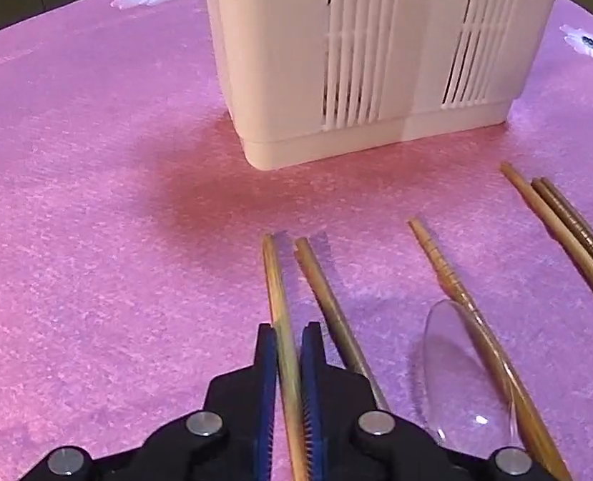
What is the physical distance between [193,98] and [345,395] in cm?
16.7

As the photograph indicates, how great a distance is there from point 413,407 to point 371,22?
119mm

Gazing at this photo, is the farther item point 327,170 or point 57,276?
point 327,170

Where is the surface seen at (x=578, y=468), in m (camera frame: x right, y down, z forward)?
(0.087, 0.071, 0.102)

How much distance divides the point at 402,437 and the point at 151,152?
6.09 inches

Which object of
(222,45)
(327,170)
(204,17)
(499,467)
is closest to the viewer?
(499,467)

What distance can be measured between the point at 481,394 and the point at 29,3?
151.5 centimetres

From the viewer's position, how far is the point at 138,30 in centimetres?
25.7

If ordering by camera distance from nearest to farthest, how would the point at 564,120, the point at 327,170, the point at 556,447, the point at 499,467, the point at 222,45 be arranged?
the point at 499,467 < the point at 556,447 < the point at 222,45 < the point at 327,170 < the point at 564,120

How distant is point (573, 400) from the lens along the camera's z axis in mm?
116

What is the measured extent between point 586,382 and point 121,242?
0.171 metres

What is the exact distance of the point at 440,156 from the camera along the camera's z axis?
181mm

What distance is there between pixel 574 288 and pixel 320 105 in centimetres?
11.6

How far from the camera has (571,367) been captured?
0.122 meters

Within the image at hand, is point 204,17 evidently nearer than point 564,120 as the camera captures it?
No

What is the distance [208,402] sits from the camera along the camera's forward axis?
9.1 centimetres

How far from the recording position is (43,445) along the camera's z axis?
0.108 metres

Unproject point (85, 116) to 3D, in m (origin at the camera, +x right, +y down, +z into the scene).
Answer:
(-0.107, -0.063, 0.201)

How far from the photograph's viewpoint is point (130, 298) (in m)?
0.140

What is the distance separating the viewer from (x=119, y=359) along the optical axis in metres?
0.127

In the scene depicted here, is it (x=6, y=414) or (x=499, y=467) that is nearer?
(x=499, y=467)

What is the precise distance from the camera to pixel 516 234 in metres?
0.156

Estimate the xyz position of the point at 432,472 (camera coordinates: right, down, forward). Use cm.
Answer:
(2.4, 4.0, 6.6)
